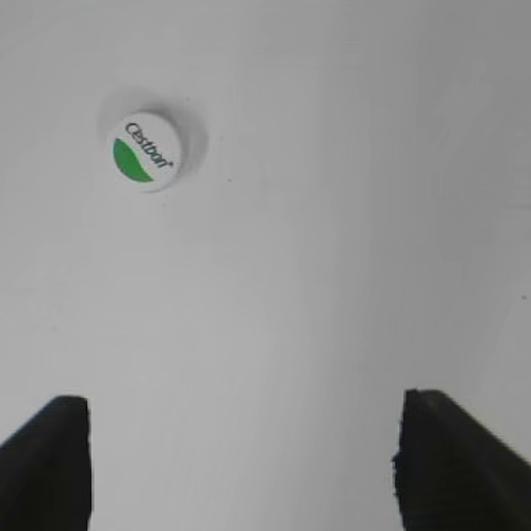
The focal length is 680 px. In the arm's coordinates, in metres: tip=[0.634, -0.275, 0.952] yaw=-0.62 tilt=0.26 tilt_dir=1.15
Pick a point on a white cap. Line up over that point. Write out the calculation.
White cap: pixel (143, 142)
Where the gripper would land: (259, 297)
Gap right in the picture ≈ -0.043 m
Gap up in the picture ≈ 0.062 m
Picture right, in the arm's axes = (cos(yaw), sin(yaw)) = (cos(-0.62), sin(-0.62)) = (0.814, -0.581)
Picture up, in the arm's axes = (-sin(yaw), cos(yaw)) = (0.581, 0.814)
Move = gap right * picture right + gap up * picture up = -0.043 * (0.814, -0.581) + 0.062 * (0.581, 0.814) = (0.001, 0.075) m
Target = tip + move = (0.634, -0.275) + (0.001, 0.075) = (0.635, -0.200) m
Distance to move = sqrt(0.001^2 + 0.075^2) = 0.075 m
Already lined up (within 0.02 m)? 0.075 >= 0.02, so no
